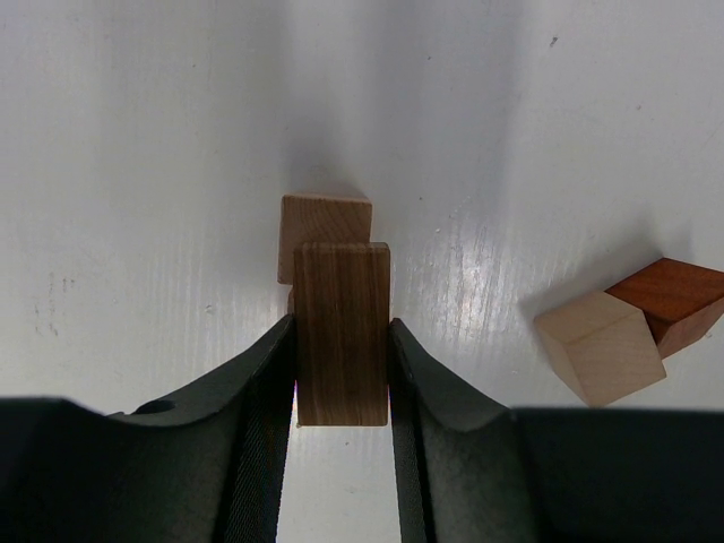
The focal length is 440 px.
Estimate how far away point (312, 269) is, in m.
0.136
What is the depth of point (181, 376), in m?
0.188
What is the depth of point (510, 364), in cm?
18.9
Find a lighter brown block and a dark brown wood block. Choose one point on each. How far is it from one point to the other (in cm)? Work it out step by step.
Lighter brown block: pixel (596, 338), depth ≈ 15.6 cm
Dark brown wood block: pixel (341, 277), depth ≈ 13.6 cm
Offset in the image plane ≈ 9.2 cm
Depth offset = 15.6 − 13.6 = 2.0 cm
Straight-line distance = √(offset in the image plane² + depth offset²) = √(9.2² + 2.0²) = 9.4 cm
